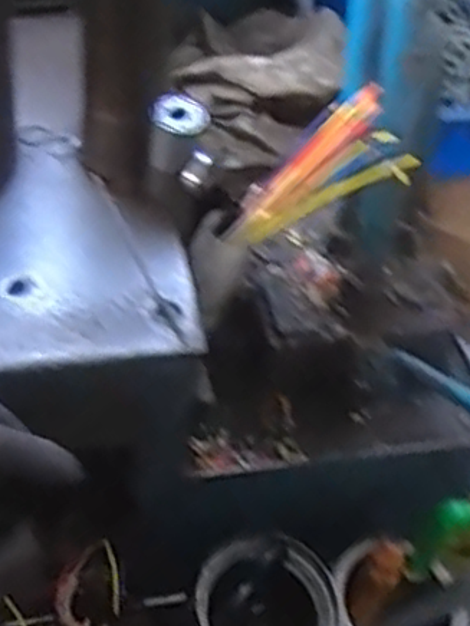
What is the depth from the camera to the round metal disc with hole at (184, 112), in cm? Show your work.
Opposite edges: (152, 115), (210, 115)
Actual size parallel to the image plane ~ 4.1 cm
Size in pixels = 210 - 152 = 58 px
Focal length ~ 860 px
Distance = focal length * actual size / size in pixels = 860 * 4.1 / 58 = 60.8 cm
